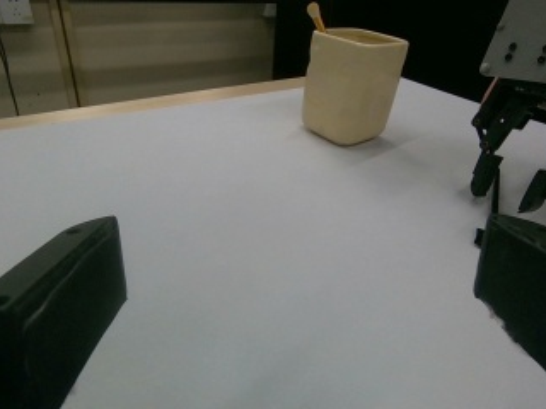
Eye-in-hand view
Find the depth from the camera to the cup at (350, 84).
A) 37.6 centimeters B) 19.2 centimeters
A) 37.6 centimeters
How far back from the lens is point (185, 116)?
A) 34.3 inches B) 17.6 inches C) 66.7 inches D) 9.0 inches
B) 17.6 inches
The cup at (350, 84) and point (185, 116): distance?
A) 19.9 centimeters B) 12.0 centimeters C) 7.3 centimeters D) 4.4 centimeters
A) 19.9 centimeters
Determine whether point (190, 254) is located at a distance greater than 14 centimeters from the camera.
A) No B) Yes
B) Yes
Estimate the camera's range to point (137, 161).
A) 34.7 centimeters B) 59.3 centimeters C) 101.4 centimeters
A) 34.7 centimeters
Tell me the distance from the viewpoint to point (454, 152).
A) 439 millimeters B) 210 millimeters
A) 439 millimeters
